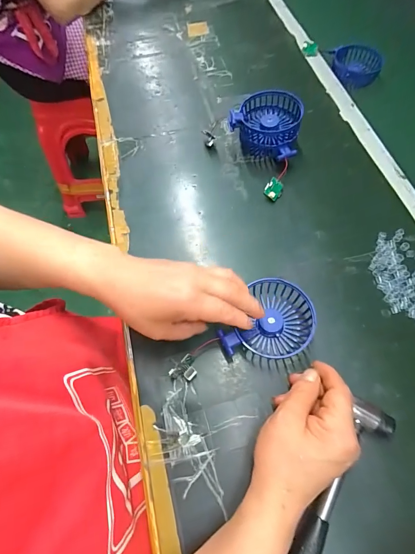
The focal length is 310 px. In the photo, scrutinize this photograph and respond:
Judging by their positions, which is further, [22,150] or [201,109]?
[22,150]

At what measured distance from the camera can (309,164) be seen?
18.65 inches

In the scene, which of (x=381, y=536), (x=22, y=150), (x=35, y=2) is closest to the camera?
(x=381, y=536)

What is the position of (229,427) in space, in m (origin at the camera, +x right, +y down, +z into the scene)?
(0.023, 0.155, 0.320)

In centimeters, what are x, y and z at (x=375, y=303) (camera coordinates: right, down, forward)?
(20.0, 3.1, 36.9)

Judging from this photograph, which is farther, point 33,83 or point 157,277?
point 33,83

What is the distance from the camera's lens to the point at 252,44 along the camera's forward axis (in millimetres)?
593

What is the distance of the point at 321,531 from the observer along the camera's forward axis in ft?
0.88

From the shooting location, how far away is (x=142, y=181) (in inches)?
18.53

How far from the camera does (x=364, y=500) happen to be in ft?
0.96

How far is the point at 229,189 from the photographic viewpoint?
1.484 ft

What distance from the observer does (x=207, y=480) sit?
300 millimetres

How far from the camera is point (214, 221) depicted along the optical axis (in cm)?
43.3

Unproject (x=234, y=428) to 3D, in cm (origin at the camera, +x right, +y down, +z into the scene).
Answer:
(2.8, 15.6, 31.9)

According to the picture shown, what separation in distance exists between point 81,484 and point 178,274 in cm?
17.7

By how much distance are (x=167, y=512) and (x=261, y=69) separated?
2.303 ft

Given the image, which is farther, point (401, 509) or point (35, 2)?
point (35, 2)

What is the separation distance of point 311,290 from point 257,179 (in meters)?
0.18

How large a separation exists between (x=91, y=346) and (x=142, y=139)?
0.33 m

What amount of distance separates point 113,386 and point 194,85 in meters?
0.51

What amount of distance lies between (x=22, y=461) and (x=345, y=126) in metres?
0.57

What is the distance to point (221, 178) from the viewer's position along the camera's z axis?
1.502ft

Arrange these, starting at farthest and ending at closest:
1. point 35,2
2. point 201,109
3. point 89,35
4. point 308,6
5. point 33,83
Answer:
1. point 308,6
2. point 33,83
3. point 35,2
4. point 89,35
5. point 201,109
